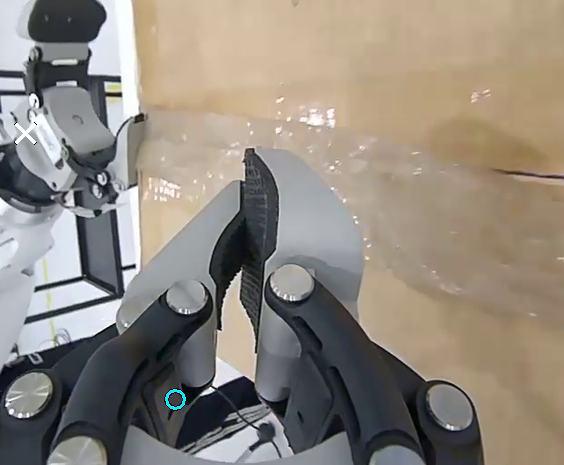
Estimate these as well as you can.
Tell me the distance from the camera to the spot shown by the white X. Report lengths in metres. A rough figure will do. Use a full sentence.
The spot shown by the white X has a depth from the camera of 0.31 metres.
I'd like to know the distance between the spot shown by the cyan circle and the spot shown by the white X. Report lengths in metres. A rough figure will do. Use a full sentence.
The spot shown by the white X lies at a distance from the spot shown by the cyan circle of about 0.30 metres.
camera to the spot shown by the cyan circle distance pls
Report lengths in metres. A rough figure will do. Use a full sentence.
The camera sees the spot shown by the cyan circle at a depth of 0.08 metres.
